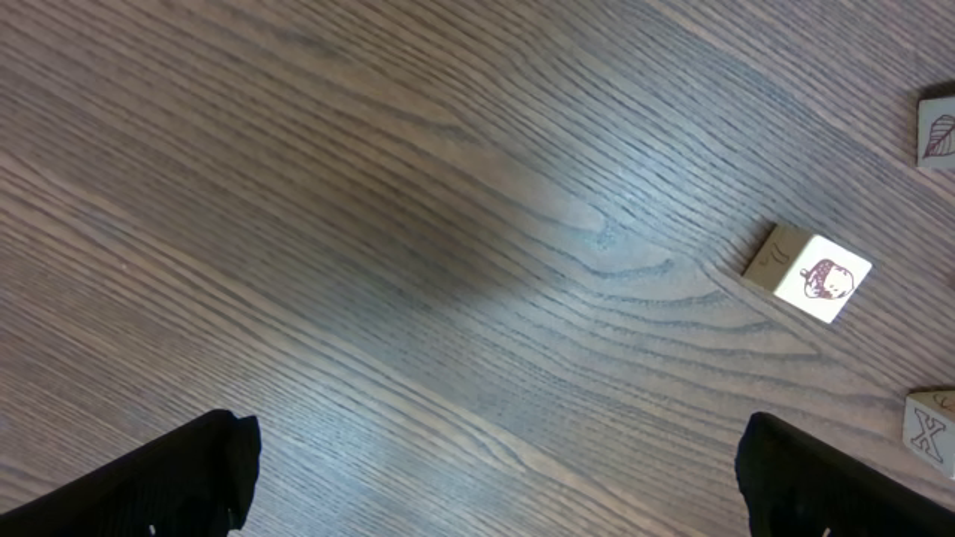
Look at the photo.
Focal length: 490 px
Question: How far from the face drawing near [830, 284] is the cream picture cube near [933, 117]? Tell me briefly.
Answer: About 8.8 cm apart.

